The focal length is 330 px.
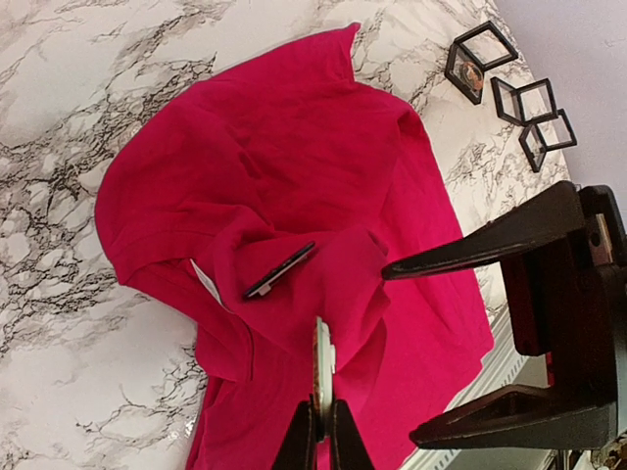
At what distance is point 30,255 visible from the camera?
18.1 centimetres

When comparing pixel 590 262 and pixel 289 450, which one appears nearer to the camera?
pixel 289 450

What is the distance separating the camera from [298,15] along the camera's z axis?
0.935ft

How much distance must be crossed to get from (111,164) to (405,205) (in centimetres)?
26.5

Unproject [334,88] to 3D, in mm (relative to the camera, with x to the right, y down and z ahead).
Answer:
(14, -142, 286)

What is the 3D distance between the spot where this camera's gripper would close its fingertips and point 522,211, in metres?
0.096

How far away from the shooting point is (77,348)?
195 millimetres

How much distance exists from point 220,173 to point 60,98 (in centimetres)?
15.4

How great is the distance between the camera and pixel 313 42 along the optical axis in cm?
27.1

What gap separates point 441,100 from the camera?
1.215ft

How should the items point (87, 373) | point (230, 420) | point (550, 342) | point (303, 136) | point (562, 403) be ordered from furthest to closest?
point (303, 136) > point (230, 420) > point (87, 373) > point (550, 342) > point (562, 403)

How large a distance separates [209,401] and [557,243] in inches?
10.11

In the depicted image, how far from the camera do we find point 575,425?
0.271ft

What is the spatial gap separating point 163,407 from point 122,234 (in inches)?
5.48

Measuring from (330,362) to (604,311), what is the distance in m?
0.102

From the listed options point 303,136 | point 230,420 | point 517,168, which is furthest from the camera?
point 517,168

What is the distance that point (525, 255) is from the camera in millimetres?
137

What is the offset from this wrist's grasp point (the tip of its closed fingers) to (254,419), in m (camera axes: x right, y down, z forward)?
(-0.054, 0.090, 0.144)

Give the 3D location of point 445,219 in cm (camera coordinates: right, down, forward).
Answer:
(14.2, -2.5, 35.5)

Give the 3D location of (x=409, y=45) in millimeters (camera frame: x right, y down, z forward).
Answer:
(113, -245, 353)

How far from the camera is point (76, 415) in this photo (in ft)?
0.617

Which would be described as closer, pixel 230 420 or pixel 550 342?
pixel 550 342

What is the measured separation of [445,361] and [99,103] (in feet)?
1.406

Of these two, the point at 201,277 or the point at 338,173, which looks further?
the point at 338,173

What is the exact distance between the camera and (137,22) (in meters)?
0.215

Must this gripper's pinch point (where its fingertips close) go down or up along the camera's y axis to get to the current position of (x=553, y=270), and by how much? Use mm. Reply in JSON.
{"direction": "up", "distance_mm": 40}

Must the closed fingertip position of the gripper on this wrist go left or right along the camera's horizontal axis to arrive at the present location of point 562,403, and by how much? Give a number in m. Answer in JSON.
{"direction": "right", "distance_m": 0.094}
